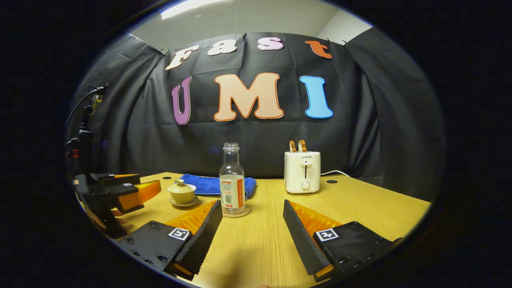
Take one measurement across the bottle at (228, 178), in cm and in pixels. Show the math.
Real size ≈ 5.9 cm
Edges: (219, 179), (243, 178)
Size in pixels = √((243 − 219)² + (179 − 178)²) = 24 px
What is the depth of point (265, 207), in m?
0.354
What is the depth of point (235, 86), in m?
0.645
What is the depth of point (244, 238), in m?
0.196
